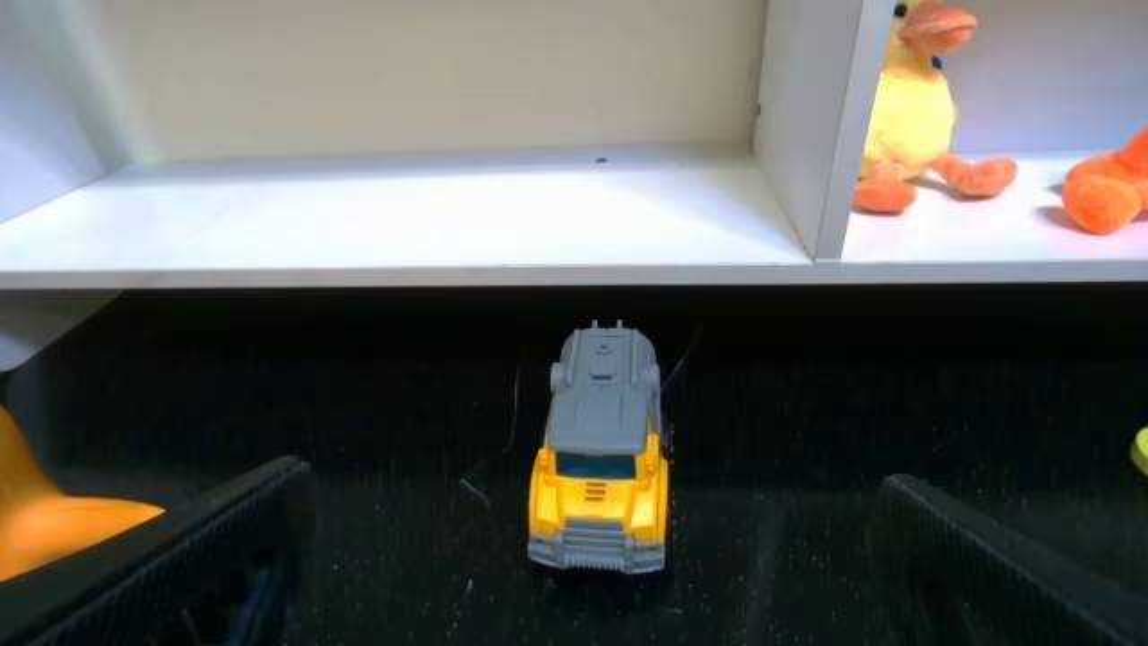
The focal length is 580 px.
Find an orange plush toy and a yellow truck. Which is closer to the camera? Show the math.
Orange plush toy: at (1105, 189), depth ≈ 28.2 cm
Yellow truck: at (600, 478), depth ≈ 23.4 cm
Depths: 23.4 < 28.2
Closer to the camera: yellow truck
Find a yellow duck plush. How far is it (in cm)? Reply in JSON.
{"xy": [915, 110], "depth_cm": 32.4}
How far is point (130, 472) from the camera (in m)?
0.325
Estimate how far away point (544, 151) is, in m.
0.459
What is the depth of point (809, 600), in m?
0.239
